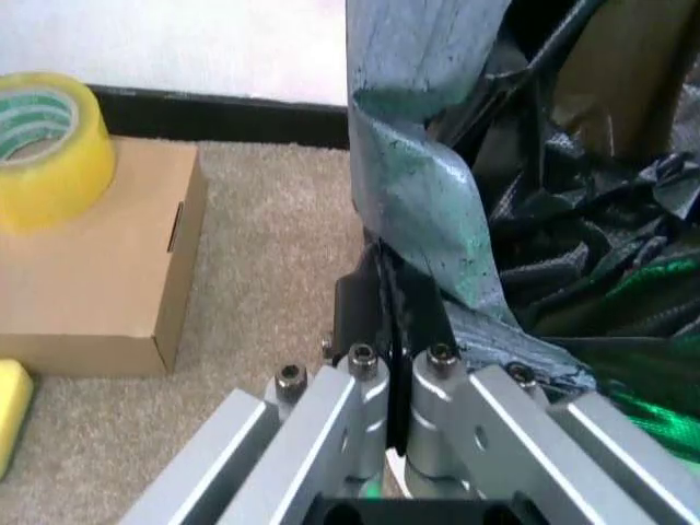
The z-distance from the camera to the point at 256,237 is 16.5 in.
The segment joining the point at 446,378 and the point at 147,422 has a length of 12.2 in.
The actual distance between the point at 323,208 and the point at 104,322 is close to 10.0 in.
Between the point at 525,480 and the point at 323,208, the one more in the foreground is the point at 525,480.
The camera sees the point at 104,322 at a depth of 11.3 in.
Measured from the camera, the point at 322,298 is 15.6 in away.
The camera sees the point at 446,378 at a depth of 3.5 in.
